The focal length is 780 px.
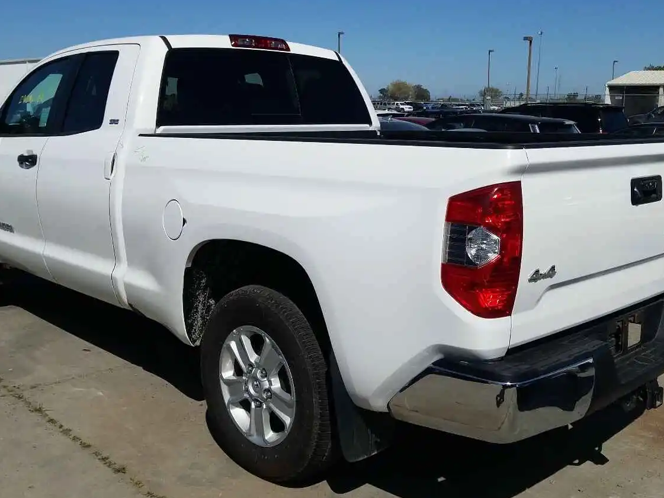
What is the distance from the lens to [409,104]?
63467mm

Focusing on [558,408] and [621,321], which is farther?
[621,321]

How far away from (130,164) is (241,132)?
0.75 m

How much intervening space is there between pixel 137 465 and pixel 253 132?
1.98m

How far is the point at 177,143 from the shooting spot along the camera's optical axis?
3782 mm

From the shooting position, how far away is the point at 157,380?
16.0 feet

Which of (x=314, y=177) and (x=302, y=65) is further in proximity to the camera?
(x=302, y=65)

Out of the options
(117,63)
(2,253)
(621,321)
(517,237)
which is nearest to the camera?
(517,237)

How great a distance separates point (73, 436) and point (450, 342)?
7.65 feet

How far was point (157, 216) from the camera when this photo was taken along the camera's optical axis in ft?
12.6

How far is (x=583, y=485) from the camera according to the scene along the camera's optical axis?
3.66 meters

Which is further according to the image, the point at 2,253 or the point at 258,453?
the point at 2,253

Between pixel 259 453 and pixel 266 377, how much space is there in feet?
1.20

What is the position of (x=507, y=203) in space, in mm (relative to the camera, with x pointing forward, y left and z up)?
(2640, -591, 152)

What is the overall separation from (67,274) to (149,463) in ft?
4.88

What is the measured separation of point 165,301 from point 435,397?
1691 mm

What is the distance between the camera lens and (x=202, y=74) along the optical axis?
4.53 meters

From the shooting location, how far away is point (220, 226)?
348 cm

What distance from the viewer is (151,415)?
4.36 m

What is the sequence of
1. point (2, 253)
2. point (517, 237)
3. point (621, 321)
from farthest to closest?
point (2, 253), point (621, 321), point (517, 237)

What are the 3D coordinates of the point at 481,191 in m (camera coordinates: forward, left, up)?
(2.63, -0.50, 0.19)

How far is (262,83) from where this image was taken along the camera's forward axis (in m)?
4.84

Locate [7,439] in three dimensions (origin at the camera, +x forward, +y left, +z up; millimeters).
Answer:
(4039, 1674, -980)
